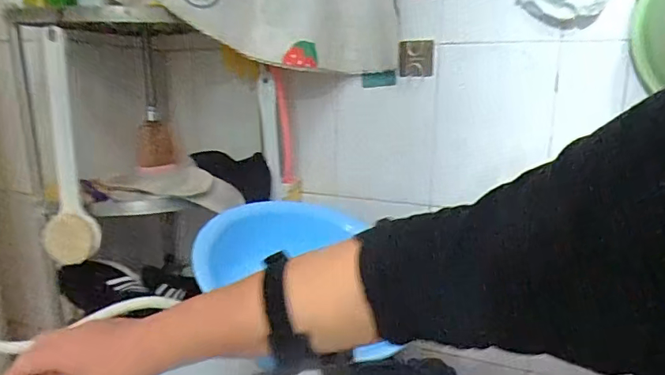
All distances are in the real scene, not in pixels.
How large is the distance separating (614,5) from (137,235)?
1.012 meters

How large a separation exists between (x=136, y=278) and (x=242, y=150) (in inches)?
20.60

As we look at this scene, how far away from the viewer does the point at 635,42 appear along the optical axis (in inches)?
29.03

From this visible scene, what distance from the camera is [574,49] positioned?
80.0cm

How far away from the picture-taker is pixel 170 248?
112.0 cm

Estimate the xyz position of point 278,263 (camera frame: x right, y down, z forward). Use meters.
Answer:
(-0.046, 0.065, 0.410)

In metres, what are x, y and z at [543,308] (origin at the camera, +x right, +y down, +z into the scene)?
(0.123, 0.071, 0.281)

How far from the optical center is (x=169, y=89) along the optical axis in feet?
3.844

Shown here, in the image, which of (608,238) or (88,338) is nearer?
(608,238)

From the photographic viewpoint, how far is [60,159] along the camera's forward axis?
2.531 ft

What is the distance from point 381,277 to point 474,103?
2.138 feet

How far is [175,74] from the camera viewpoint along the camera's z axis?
1136 mm

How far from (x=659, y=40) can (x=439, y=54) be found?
1.085ft

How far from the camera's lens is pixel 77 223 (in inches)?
30.20

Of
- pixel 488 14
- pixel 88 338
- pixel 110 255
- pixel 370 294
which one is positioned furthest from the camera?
pixel 110 255

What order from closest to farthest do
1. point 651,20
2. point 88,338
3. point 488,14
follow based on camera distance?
point 88,338, point 651,20, point 488,14

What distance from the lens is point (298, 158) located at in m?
1.019

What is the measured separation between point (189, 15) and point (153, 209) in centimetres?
32.7

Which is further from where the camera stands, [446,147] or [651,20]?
[446,147]

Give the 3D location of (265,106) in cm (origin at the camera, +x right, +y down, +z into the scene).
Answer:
(-12.8, -15.5, 92.6)

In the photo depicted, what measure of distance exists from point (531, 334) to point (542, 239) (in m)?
0.058

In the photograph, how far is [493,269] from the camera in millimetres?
296

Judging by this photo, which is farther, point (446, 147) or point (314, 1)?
point (446, 147)
